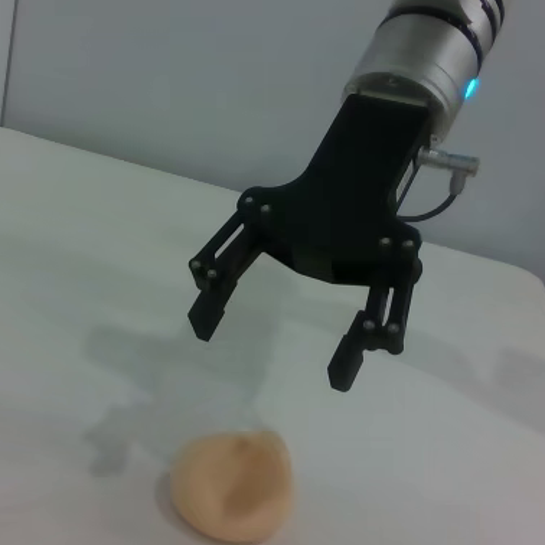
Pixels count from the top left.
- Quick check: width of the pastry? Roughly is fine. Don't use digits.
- six centimetres
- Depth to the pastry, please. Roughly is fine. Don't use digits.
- forty-three centimetres
